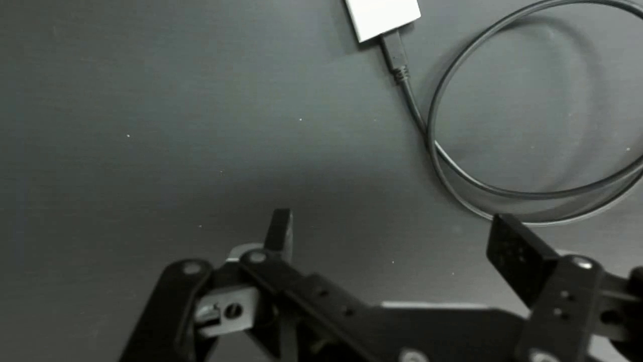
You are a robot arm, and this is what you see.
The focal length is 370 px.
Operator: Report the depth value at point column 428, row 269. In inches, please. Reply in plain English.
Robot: 12 in.
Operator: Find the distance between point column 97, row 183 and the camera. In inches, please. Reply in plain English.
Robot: 11 in, roughly.
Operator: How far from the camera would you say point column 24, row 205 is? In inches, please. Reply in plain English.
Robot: That's 11 in.
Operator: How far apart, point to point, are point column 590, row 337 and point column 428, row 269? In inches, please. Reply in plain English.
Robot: Looks like 9 in.
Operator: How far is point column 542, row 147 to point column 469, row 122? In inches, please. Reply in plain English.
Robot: roughly 2 in
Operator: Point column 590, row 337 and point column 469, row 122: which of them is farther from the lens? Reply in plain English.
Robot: Farther: point column 469, row 122
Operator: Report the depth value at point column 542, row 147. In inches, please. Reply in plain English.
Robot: It's about 10 in away.
